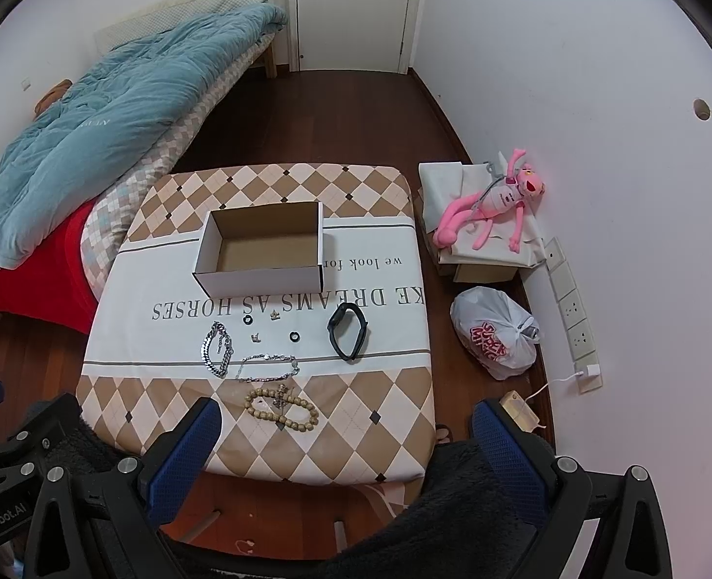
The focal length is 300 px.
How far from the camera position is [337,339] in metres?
0.410

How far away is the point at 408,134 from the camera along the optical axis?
4.862 feet

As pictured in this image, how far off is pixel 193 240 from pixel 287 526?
2.380ft

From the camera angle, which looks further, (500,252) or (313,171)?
(500,252)

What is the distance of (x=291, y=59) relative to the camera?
1.840 meters

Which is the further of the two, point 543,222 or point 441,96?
point 441,96

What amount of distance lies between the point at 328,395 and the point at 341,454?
3.15 inches

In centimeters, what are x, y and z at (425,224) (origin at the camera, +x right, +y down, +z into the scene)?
(23.2, -21.9, 97.9)

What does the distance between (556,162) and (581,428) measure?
2.460ft

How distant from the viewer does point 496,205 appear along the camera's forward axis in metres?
0.859

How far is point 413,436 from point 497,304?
0.589 m

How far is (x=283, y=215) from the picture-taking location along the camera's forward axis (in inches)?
17.95

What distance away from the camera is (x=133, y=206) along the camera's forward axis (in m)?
0.547

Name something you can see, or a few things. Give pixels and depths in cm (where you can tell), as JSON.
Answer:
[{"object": "white plastic bag", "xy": [496, 331], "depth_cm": 72.9}, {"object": "wooden bead bracelet", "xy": [280, 408]}, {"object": "pink plush toy", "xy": [490, 207], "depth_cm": 87.1}, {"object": "clothed table", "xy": [374, 372], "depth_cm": 39.1}, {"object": "thick silver chain", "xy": [217, 348]}, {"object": "thin silver chain", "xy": [268, 367]}]

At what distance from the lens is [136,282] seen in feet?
1.422

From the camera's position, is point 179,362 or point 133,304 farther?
point 133,304

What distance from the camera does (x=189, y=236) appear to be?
0.488 meters

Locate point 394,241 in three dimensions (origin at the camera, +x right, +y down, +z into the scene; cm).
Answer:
(6.5, -8.1, 50.3)
